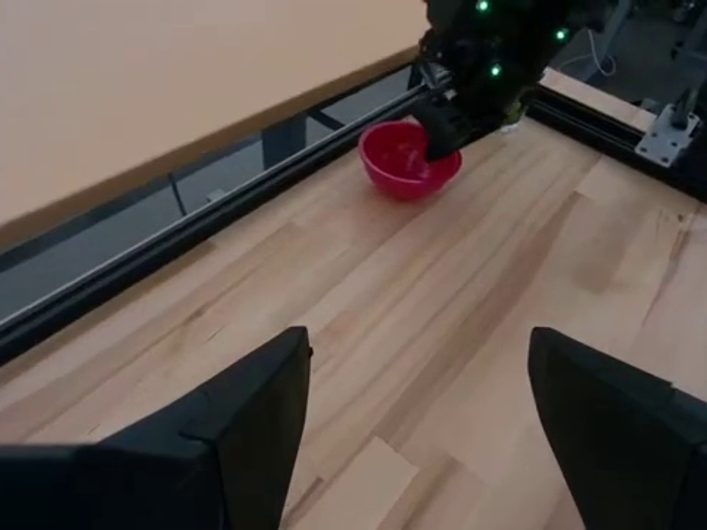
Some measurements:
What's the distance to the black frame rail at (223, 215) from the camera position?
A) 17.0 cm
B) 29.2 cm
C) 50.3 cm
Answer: C
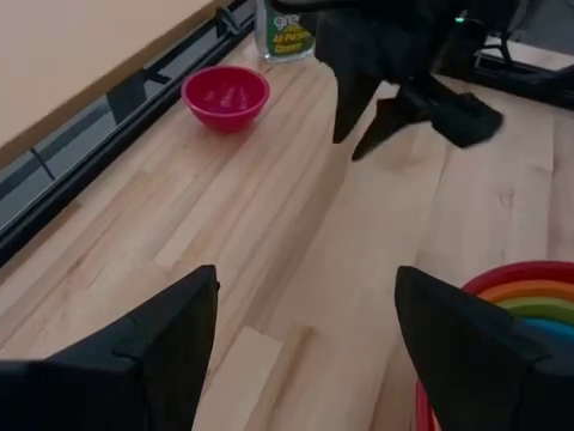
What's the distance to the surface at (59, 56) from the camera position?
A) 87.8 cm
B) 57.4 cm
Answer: B
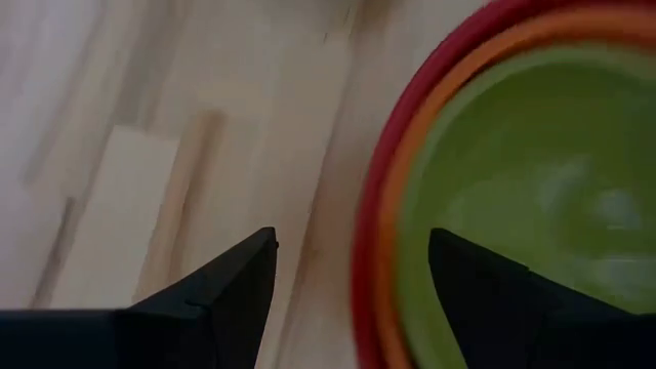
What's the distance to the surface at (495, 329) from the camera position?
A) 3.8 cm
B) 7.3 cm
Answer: B
